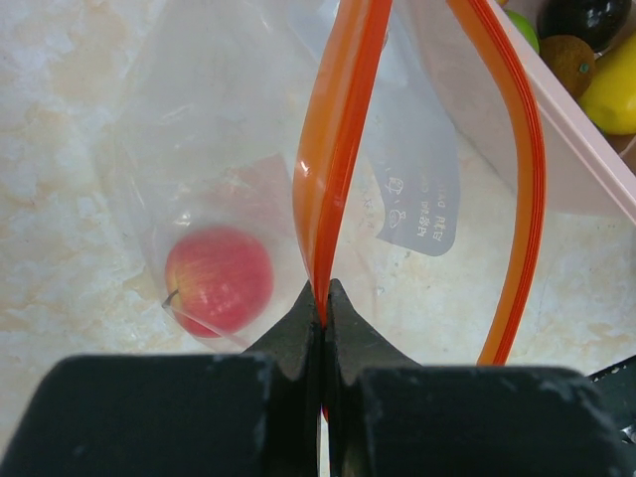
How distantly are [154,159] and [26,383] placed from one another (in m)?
0.212

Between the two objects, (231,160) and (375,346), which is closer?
(375,346)

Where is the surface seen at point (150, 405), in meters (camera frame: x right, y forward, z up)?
(-0.014, 0.032, -0.014)

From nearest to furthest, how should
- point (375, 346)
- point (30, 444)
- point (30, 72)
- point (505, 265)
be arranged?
1. point (30, 444)
2. point (375, 346)
3. point (30, 72)
4. point (505, 265)

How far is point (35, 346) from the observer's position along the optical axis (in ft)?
1.035

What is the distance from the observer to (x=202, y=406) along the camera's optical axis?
0.104ft

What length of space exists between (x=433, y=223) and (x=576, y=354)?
208mm

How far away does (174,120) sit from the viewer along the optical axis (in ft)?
1.056

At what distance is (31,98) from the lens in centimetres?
30.5

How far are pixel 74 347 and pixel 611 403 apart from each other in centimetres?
52.0

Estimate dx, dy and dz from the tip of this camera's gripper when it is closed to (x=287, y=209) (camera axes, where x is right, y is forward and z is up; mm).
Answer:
(-32, 191, 45)

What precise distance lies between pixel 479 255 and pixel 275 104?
234 millimetres

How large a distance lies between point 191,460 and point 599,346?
1.577 feet

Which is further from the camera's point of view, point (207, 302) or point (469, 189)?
point (469, 189)

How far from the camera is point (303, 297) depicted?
12.3cm

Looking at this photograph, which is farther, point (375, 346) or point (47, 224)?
point (47, 224)

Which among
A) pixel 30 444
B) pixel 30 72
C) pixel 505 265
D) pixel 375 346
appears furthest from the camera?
pixel 505 265

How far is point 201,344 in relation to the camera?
13.23 inches

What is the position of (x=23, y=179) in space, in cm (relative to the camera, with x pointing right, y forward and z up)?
(-24.0, 30.7, 4.8)

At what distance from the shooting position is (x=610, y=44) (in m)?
0.327

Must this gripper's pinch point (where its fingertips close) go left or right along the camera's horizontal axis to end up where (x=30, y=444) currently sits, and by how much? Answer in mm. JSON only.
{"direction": "left", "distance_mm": 24}

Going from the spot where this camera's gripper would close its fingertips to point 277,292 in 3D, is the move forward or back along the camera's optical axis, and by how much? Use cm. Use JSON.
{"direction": "forward", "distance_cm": 19.4}

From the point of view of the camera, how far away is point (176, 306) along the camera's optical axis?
1.077 feet

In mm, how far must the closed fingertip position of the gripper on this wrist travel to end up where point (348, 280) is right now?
205

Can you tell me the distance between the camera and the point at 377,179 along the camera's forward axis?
1.152 feet

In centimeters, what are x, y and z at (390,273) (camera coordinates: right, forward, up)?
(6.2, 35.8, -3.2)

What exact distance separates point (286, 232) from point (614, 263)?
33.6 centimetres
